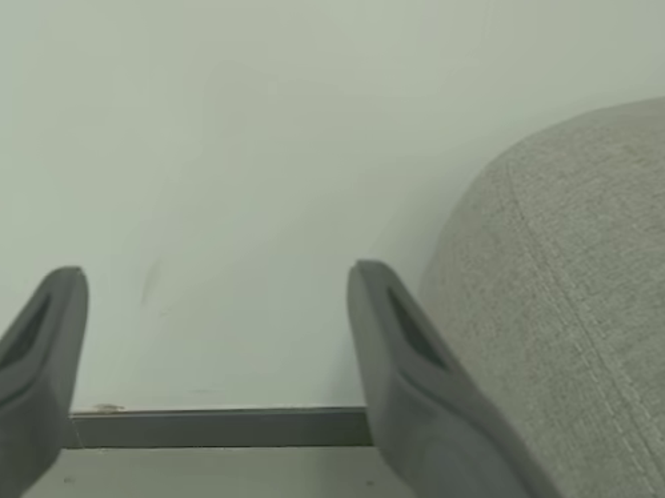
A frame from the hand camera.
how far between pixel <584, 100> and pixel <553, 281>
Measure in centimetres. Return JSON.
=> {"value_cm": 18.3}
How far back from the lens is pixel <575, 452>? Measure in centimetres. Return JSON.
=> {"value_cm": 20.7}
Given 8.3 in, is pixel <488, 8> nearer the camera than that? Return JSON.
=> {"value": false}
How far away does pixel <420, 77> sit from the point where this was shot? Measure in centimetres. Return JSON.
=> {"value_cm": 38.2}
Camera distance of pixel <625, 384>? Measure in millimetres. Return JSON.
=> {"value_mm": 204}
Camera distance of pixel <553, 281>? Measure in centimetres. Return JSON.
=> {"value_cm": 25.0}
